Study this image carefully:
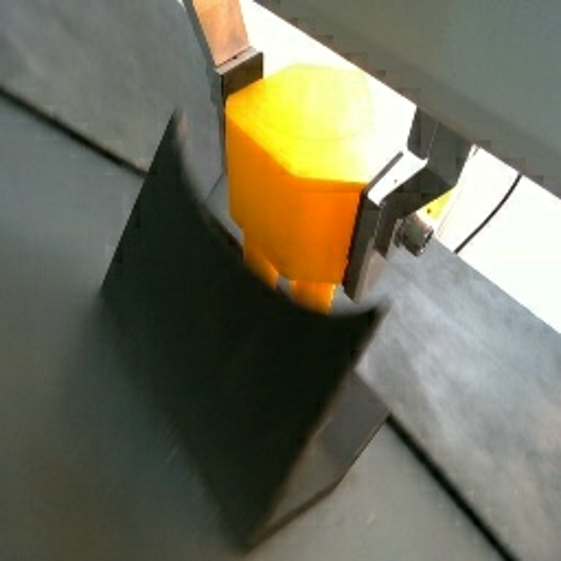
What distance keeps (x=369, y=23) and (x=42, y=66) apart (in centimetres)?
32.5

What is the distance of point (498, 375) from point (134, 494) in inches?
13.34

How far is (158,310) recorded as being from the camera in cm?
14.7

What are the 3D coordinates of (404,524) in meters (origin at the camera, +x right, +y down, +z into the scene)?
(0.073, 0.102, 0.191)

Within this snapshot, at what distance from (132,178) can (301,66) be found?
237 mm

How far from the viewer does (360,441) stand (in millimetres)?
180

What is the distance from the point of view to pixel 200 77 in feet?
1.56

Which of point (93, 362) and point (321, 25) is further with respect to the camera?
point (93, 362)

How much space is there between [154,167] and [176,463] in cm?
9.9

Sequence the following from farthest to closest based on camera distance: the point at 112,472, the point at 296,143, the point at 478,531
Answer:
the point at 478,531, the point at 296,143, the point at 112,472

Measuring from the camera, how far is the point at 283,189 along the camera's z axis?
0.16 m

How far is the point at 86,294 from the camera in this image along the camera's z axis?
16.0 cm

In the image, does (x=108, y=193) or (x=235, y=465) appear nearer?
(x=235, y=465)

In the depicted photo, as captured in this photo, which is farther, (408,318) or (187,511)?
(408,318)

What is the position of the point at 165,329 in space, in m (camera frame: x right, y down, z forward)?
(-0.045, 0.015, 0.143)

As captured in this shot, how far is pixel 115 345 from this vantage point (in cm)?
14.6

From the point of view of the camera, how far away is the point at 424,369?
1.073 feet

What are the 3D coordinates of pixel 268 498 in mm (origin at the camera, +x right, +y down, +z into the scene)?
(-2, 51, 108)

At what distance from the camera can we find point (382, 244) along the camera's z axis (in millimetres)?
148

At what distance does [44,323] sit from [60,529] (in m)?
0.07

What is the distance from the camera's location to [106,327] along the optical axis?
5.95 inches

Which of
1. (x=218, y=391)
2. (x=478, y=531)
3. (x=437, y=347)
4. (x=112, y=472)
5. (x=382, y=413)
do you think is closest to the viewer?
(x=112, y=472)

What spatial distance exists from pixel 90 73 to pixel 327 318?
351mm
